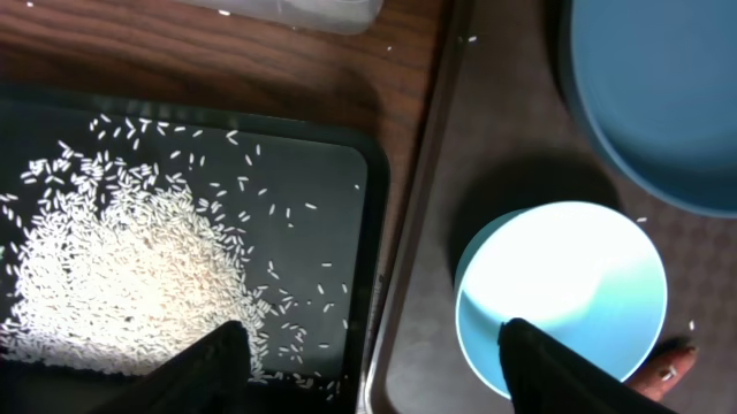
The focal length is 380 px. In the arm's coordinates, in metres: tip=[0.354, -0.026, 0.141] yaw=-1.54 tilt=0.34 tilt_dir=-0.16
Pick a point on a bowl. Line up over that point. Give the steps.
Bowl: pixel (561, 265)
Where the gripper would land: (354, 232)
Error right in the picture ≈ 0.138 m
Error up in the picture ≈ -0.021 m
Picture right, in the arm's axes = (cos(yaw), sin(yaw)) = (cos(-1.54), sin(-1.54)) = (0.031, -1.000)
Picture up, in the arm's axes = (-sin(yaw), cos(yaw)) = (1.000, 0.031)
Move = error right · picture right + error up · picture up = 0.138 · (0.031, -1.000) + (-0.021) · (1.000, 0.031) = (-0.017, -0.139) m
Target = tip + move = (0.354, -0.026) + (-0.017, -0.139) = (0.337, -0.165) m
Distance to move = √((-0.017)² + (-0.139)²) = 0.140 m
Lined up to begin with (within 0.02 m)? 0.140 ≥ 0.02, so no
